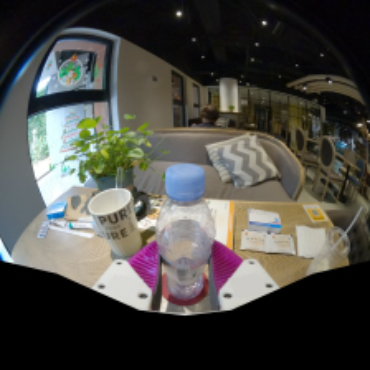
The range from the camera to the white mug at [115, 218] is 21.8 centimeters.
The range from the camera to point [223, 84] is 396.3 centimeters.
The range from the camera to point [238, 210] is 40.8 centimeters.
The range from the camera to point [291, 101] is 395.6 centimeters.
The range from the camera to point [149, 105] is 217.6 centimeters.
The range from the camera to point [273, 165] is 100.0 centimeters.
